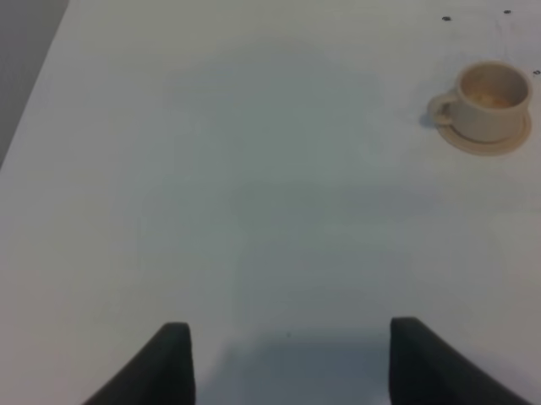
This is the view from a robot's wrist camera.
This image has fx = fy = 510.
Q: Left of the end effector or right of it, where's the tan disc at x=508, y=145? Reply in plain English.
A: For the tan disc at x=508, y=145, it's right.
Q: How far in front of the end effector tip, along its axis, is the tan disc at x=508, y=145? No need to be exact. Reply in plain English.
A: Roughly 0.26 m ahead of the tips.
